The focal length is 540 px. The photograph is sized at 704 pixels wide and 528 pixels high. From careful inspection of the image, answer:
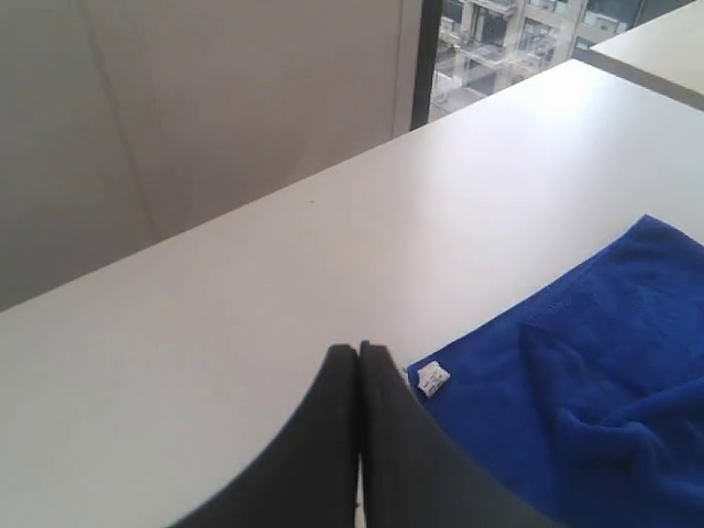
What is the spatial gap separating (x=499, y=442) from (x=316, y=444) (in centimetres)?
33.2

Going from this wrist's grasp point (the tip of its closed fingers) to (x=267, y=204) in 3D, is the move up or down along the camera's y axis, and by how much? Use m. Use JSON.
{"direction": "up", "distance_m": 0.069}

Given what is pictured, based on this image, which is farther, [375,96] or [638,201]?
[375,96]

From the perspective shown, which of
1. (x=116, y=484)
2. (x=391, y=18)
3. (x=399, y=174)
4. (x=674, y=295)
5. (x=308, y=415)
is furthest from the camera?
(x=391, y=18)

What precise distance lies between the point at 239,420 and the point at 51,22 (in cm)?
38.3

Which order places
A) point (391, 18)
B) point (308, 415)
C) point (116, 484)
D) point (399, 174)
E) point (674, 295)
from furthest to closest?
point (391, 18) > point (399, 174) > point (674, 295) > point (116, 484) > point (308, 415)

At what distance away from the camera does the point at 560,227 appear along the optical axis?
1.730 feet

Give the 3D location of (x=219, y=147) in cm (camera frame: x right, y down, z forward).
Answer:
(-16.7, -11.8, 69.6)

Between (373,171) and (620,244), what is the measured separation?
10.09 inches

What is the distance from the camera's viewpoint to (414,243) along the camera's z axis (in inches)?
20.20

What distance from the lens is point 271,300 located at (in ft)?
1.510

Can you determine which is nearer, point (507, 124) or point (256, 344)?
point (256, 344)

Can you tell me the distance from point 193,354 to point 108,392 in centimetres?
6.3

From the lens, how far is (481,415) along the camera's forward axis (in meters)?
0.387

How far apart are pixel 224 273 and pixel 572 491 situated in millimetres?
314

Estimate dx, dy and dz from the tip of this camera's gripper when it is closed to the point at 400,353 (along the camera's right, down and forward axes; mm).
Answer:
(38, 57, 302)

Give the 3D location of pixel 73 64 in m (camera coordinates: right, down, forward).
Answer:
(-0.260, -0.165, 0.515)

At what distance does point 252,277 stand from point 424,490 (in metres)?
0.423

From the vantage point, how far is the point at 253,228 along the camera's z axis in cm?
52.6

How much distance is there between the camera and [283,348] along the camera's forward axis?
42.5cm

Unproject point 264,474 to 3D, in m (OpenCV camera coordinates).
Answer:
(-0.011, 0.030, 0.070)

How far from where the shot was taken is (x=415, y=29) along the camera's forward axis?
866 mm

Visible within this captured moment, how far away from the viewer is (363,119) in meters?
0.885

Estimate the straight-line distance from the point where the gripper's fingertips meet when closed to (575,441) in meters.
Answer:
0.301

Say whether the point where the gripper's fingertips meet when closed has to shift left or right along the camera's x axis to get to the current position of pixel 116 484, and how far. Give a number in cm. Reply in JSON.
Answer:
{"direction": "left", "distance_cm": 15.0}

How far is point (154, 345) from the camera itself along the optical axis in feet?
1.394

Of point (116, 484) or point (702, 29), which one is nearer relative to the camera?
point (116, 484)
